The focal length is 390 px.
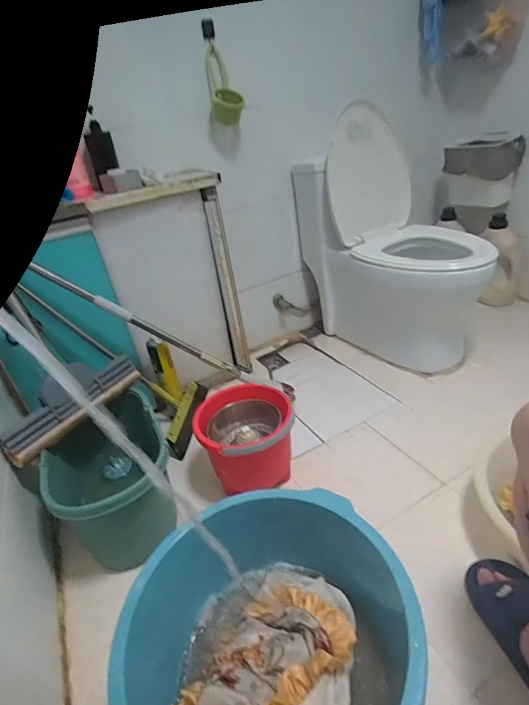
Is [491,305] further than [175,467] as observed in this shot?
Yes

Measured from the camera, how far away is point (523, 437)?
1.600 ft

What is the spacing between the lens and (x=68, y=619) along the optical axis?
78.7 cm

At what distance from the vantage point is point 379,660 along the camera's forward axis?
582 mm

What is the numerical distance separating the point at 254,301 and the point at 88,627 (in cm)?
109.5

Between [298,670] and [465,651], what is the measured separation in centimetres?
37.0

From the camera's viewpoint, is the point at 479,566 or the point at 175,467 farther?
the point at 175,467

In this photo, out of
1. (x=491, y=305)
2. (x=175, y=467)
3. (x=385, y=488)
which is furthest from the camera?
(x=491, y=305)

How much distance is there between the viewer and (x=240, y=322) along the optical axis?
4.402 ft

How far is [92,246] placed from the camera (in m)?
0.98

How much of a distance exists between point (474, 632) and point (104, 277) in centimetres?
111.3

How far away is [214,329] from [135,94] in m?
0.71

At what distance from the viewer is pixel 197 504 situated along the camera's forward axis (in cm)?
99.2

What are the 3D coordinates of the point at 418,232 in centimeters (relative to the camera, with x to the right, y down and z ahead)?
(49.6, -38.9, 125.5)

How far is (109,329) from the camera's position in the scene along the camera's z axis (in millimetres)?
1063

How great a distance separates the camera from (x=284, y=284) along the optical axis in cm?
148.2

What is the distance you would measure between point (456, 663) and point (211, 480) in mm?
601

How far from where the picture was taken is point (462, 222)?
153.2 centimetres

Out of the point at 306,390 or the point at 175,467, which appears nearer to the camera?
the point at 175,467

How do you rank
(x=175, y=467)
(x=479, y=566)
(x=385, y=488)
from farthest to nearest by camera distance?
(x=175, y=467) → (x=385, y=488) → (x=479, y=566)

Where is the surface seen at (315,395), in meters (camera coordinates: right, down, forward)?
(0.172, 0.147, 1.316)

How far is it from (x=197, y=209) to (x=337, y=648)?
1.02 m

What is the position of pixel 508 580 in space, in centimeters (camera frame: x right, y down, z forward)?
(43.7, 40.8, 69.6)
